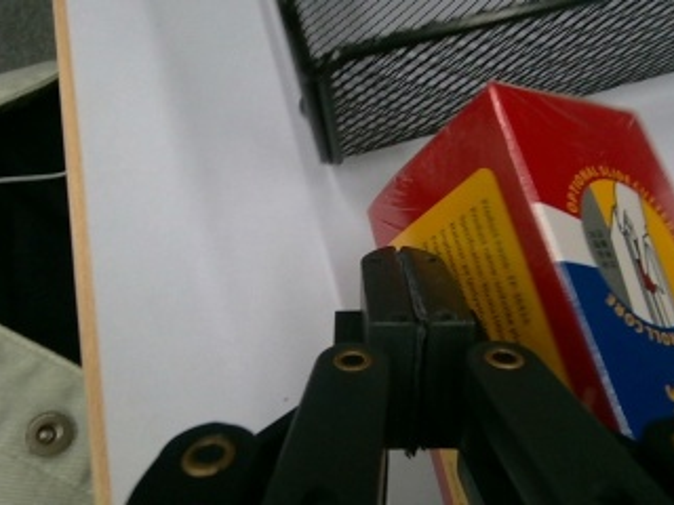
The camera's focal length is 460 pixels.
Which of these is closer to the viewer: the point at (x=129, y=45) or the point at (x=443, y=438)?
That's the point at (x=443, y=438).
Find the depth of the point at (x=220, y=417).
The depth is 143 mm.
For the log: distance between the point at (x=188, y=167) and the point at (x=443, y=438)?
Looks like 132 mm.
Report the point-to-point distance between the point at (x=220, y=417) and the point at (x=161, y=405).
roughly 19 mm
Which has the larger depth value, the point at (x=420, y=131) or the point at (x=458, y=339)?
I think the point at (x=420, y=131).
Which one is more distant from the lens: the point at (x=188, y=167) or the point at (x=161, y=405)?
The point at (x=188, y=167).
